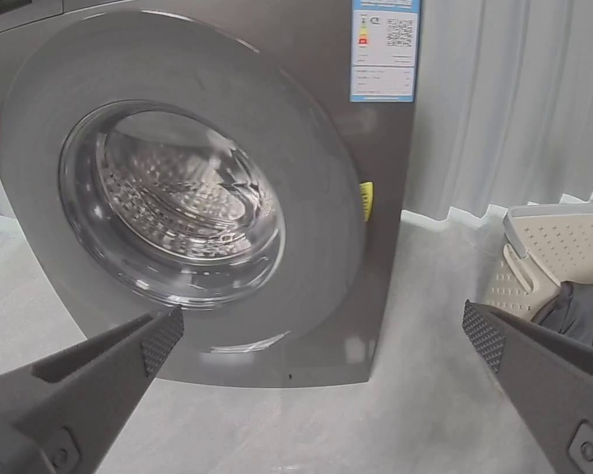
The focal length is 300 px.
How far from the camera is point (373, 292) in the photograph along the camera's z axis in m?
0.453

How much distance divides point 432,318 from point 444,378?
17.4cm

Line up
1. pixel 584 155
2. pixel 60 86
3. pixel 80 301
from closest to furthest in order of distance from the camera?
1. pixel 60 86
2. pixel 80 301
3. pixel 584 155

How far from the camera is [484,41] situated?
2.341 feet

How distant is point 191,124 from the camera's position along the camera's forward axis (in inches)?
12.04

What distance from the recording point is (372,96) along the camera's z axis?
0.898 ft

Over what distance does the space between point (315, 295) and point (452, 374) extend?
1.607 ft

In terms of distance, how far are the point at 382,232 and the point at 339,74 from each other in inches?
8.12

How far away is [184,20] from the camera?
19.8 centimetres

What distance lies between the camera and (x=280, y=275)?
0.393m

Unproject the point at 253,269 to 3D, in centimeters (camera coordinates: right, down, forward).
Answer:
(-6.0, 4.6, 42.9)

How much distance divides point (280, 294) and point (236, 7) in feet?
1.118

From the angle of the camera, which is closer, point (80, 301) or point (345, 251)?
point (345, 251)

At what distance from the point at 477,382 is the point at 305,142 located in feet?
2.250

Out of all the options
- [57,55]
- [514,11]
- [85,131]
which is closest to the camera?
[57,55]

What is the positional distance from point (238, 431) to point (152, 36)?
683 mm

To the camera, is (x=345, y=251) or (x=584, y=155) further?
(x=584, y=155)

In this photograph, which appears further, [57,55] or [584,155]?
[584,155]

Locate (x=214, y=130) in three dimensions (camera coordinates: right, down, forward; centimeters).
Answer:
(-8.5, -10.6, 28.9)

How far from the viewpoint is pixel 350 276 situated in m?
0.358

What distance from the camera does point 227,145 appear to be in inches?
12.45

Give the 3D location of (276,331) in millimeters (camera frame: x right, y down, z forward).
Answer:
(-29, 138, 448)

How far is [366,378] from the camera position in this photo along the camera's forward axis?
634mm
